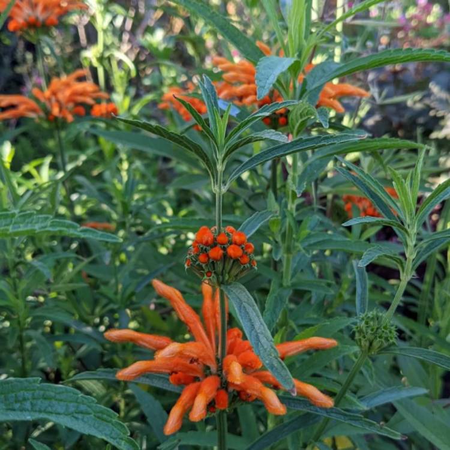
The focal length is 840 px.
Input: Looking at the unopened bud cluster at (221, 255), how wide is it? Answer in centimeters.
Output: 3.1 cm
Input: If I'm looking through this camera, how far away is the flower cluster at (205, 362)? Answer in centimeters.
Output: 42.0 cm
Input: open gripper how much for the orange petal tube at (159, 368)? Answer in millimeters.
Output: 7 mm
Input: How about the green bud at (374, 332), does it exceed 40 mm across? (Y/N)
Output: N
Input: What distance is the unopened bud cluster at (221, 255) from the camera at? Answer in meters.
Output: 0.384 m
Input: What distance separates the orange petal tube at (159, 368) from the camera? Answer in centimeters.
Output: 41.9 cm
